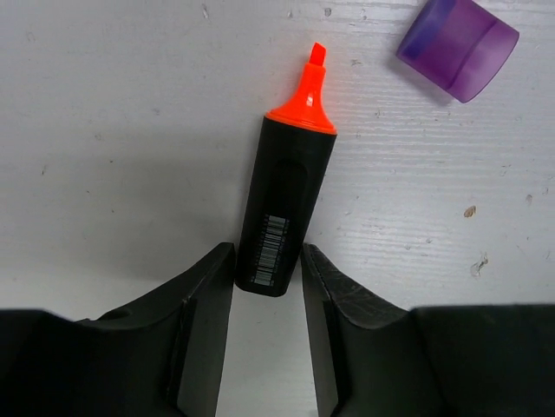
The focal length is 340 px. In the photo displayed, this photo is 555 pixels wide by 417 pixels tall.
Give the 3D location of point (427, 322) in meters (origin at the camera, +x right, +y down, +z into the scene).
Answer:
(0.015, 0.011, 0.034)

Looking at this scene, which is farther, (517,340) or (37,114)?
(37,114)

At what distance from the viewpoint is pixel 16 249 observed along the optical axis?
6.09 inches

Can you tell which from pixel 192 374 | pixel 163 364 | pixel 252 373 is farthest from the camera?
pixel 252 373

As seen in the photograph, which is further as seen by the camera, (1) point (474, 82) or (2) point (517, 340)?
(1) point (474, 82)

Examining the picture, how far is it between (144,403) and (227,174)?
0.308ft

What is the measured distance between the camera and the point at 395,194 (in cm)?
14.2

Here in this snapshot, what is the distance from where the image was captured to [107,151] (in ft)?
0.46

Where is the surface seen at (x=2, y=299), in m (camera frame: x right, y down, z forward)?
(-0.136, 0.042, 0.164)

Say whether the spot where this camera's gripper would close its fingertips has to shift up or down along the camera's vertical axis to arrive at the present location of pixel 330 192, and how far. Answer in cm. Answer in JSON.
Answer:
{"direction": "up", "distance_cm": 2.5}

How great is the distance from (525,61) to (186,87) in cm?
12.7

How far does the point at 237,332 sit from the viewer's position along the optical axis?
0.548 feet

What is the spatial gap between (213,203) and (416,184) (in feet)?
0.28

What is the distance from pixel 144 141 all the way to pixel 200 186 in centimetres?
2.9

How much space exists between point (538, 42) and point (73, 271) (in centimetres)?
21.4

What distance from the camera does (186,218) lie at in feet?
0.48

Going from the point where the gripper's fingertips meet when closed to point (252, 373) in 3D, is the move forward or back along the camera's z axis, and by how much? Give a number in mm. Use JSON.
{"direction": "forward", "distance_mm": 26}

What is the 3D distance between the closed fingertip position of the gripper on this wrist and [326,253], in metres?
0.03

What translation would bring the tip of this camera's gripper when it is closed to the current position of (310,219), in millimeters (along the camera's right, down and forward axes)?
(18, -14, -10)

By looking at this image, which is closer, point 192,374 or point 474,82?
point 192,374

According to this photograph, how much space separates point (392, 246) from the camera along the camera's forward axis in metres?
0.15

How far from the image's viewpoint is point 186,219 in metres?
0.15

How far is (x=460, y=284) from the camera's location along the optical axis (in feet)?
0.51

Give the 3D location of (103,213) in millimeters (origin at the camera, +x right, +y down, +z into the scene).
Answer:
(-77, 0, 148)

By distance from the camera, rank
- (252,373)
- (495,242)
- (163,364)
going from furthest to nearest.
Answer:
(252,373)
(495,242)
(163,364)

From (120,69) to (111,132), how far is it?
25 millimetres

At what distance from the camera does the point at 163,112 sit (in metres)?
0.13
